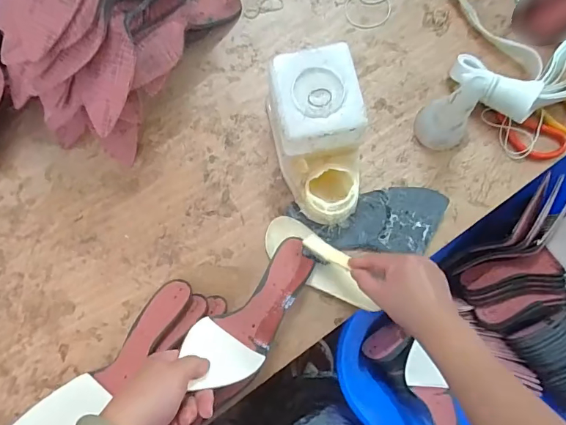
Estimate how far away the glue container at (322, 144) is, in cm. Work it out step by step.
Edge pixels: (303, 49), (342, 221)
Actual span ≈ 23.0 cm
Apparent span = √((342 - 303)² + (221 - 49)²) = 176 px
Focal length ≈ 420 px
Depth = focal length × actual span / apparent span = 420 × 23.0 / 176 = 54.9 cm
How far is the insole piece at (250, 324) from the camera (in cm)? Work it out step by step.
Edge pixels: (187, 386), (310, 272)
Actual span ≈ 20.1 cm
Apparent span = √((310 - 187)² + (386 - 272)²) = 168 px
Depth = focal length × actual span / apparent span = 420 × 20.1 / 168 = 50.2 cm
